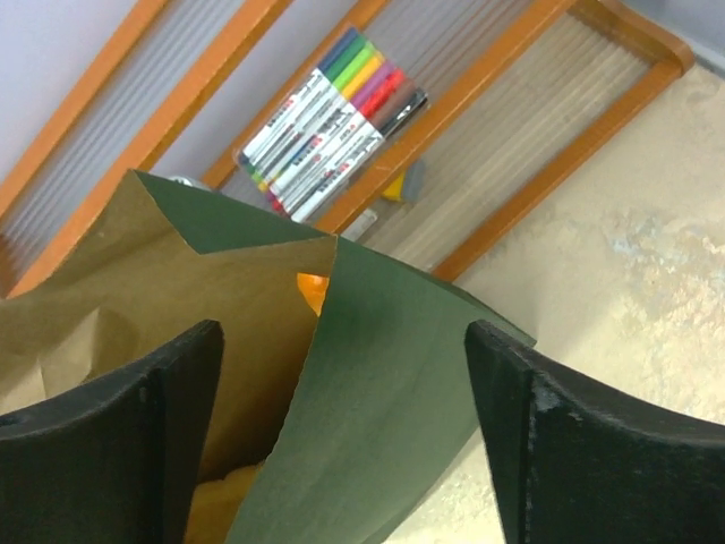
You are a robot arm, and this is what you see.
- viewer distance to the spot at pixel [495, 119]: 49.6 cm
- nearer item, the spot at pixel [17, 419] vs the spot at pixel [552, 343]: the spot at pixel [17, 419]
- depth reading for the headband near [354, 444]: can't see any headband
